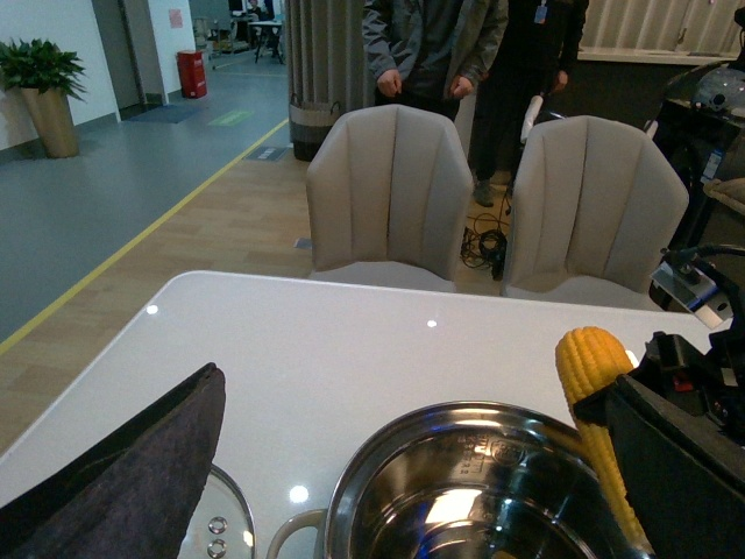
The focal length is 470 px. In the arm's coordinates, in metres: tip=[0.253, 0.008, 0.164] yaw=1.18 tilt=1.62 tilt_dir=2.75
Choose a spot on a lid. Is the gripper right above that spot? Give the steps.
Lid: pixel (222, 525)
Where the gripper would land: below the image
Error right in the image ≈ -0.141 m
Error up in the image ≈ 0.205 m
Image right, in the arm's axes = (cos(yaw), sin(yaw)) = (cos(1.18), sin(1.18)) = (0.381, 0.925)
Image up, in the arm's axes = (-sin(yaw), cos(yaw)) = (-0.925, 0.381)
Move = error right × image right + error up × image up = -0.141 × (0.381, 0.925) + 0.205 × (-0.925, 0.381) = (-0.243, -0.052) m
Goal = tip + move = (0.253, 0.008) + (-0.243, -0.052) = (0.010, -0.044) m
Length of the move = √((-0.243)² + (-0.052)²) = 0.249 m
Lined up (within 0.02 m)? 0.249 ≥ 0.02, so no
